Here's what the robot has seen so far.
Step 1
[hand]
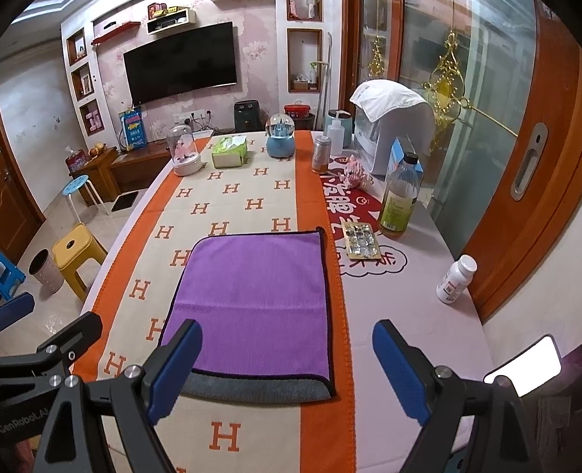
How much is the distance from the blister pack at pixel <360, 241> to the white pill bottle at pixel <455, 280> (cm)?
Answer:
22.4
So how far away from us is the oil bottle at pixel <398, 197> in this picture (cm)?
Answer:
46.0
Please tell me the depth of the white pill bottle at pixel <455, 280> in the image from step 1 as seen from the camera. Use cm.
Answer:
36.1
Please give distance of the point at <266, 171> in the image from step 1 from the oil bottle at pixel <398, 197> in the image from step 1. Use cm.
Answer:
43.0
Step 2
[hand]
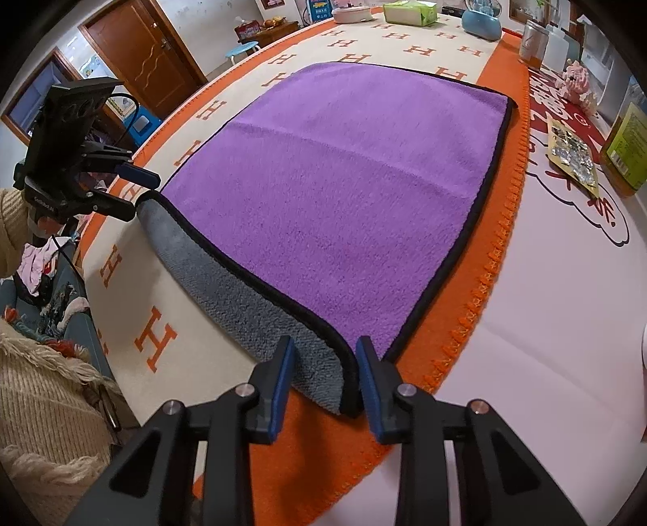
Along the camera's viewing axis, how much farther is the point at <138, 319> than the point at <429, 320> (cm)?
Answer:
5.2
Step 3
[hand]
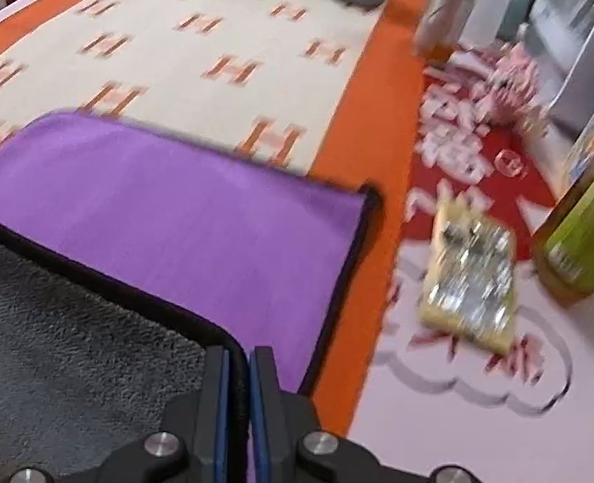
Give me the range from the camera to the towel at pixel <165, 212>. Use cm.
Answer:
27.2
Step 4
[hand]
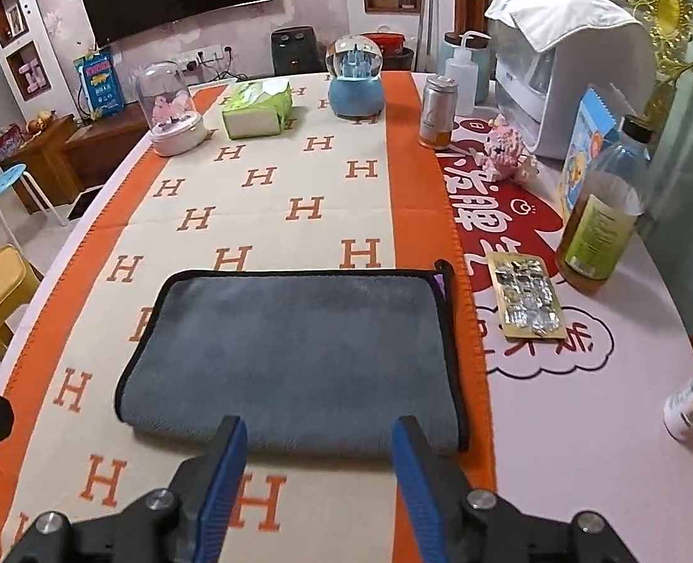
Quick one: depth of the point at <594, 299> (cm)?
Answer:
37.5
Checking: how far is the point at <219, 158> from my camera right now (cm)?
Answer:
59.4
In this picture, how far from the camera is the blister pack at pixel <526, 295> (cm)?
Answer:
37.0
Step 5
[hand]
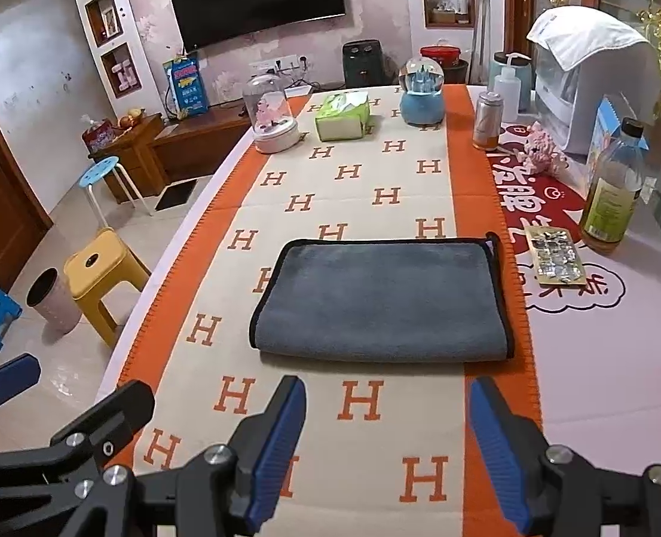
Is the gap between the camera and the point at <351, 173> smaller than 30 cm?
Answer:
no
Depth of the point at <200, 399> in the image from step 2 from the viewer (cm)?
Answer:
14.5
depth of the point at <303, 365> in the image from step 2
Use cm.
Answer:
12.3
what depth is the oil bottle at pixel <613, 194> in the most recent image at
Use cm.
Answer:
35.8
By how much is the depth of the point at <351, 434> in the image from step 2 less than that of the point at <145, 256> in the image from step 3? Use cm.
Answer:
13.1
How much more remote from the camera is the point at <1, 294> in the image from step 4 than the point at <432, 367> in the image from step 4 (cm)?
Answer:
55.7
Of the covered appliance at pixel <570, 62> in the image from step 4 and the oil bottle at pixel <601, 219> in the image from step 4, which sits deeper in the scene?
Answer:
covered appliance
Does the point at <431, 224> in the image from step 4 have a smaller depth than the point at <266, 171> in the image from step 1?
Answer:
yes
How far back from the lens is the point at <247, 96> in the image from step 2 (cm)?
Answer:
27.6
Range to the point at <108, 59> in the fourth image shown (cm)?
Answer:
172.7
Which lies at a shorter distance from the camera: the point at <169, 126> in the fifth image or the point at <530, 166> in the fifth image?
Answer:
point at <530, 166> in the fifth image
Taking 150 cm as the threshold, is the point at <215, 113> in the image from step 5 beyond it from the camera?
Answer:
yes
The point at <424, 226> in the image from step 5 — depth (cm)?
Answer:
52.7
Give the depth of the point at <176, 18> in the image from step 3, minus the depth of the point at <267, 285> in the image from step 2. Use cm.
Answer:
31.4
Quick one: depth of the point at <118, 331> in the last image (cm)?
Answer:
157.1
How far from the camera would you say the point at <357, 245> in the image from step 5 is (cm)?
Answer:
51.2
